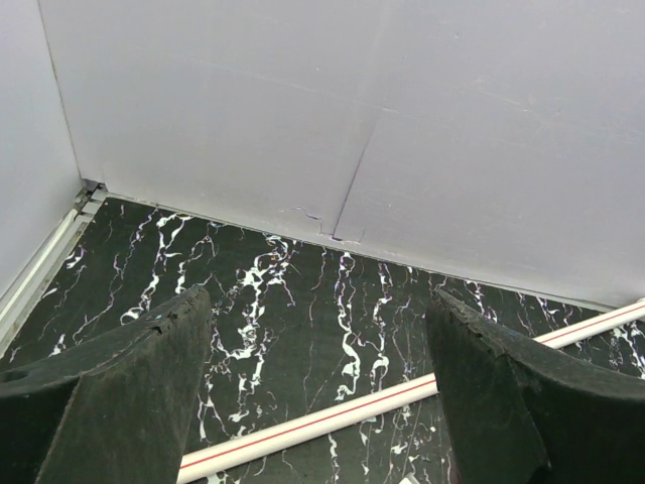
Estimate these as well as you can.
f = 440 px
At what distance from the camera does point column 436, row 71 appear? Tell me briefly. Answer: In camera coordinates, point column 436, row 71 has a depth of 20 inches.
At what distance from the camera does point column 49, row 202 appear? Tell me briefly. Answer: In camera coordinates, point column 49, row 202 has a depth of 24 inches.
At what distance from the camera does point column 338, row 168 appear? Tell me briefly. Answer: In camera coordinates, point column 338, row 168 has a depth of 24 inches.
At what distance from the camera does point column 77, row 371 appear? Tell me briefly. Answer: In camera coordinates, point column 77, row 371 has a depth of 3 inches.
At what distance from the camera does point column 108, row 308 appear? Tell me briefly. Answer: In camera coordinates, point column 108, row 308 has a depth of 21 inches.
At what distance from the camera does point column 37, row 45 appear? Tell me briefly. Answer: In camera coordinates, point column 37, row 45 has a depth of 20 inches.
